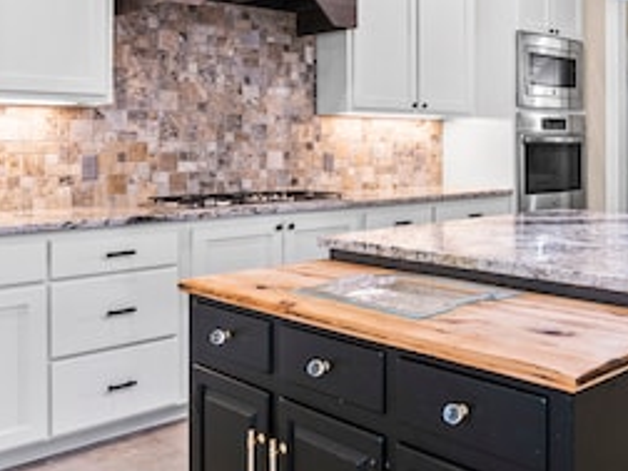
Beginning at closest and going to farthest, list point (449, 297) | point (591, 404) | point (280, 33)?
point (591, 404)
point (449, 297)
point (280, 33)

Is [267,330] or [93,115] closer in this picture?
[267,330]

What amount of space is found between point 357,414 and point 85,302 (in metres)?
1.86

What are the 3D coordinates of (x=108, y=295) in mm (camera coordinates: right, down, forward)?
(-755, 210, 3355)

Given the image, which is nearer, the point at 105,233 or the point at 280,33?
the point at 105,233

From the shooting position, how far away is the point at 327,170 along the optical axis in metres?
4.66

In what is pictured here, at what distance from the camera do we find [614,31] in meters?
4.86

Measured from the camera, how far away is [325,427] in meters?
1.77

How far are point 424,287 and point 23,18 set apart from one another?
2193mm

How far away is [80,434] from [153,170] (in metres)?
1.22

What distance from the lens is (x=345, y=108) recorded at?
4.35 meters

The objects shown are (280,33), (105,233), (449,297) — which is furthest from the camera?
(280,33)

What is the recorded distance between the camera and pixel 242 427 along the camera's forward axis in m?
2.01

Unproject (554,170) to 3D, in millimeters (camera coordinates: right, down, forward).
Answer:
(1503, -396, 4834)

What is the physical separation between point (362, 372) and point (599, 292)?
542 millimetres

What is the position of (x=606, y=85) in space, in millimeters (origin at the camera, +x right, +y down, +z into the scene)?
(1905, -965, 4919)

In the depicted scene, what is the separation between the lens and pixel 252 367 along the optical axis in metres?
1.97

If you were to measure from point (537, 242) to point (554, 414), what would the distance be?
97 cm

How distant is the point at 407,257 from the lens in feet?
7.04

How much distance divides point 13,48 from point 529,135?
2.79 metres

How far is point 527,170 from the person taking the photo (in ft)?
15.4

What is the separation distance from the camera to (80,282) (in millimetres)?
3280

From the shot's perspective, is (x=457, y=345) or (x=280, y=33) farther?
(x=280, y=33)
